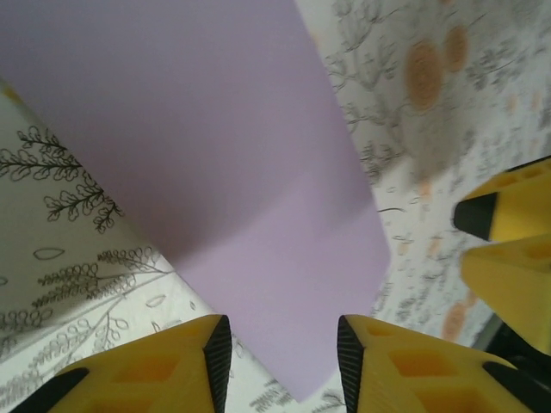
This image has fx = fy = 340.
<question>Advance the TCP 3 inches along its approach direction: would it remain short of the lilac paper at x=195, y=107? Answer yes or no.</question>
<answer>no</answer>
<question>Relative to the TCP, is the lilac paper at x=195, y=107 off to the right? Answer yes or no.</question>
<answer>no</answer>
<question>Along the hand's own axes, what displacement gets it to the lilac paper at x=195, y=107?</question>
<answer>left 1.2 inches, up 2.1 inches, forward 1.9 inches</answer>
